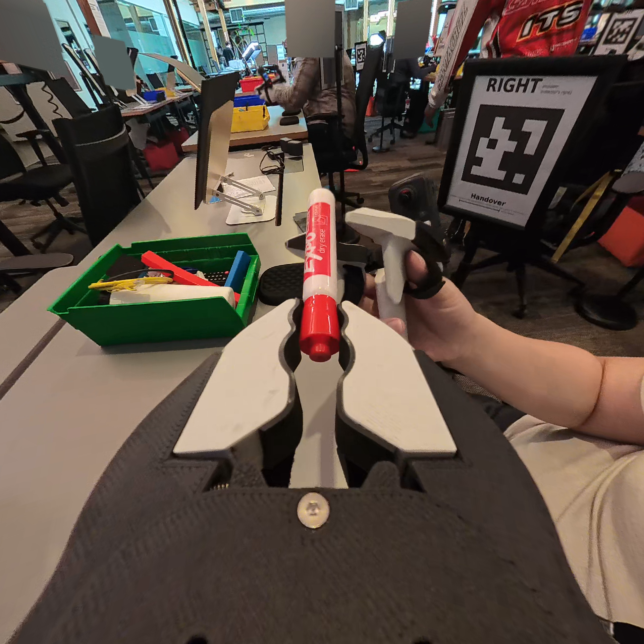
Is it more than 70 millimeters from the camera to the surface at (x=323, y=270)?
yes

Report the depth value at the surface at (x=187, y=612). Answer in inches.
1.5 inches

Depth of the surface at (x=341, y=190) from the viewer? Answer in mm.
1897 millimeters

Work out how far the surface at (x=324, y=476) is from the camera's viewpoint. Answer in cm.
31.7 centimeters

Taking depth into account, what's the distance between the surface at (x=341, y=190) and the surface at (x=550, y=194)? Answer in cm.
153.0 centimeters

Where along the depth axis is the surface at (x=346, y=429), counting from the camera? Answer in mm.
71 millimeters

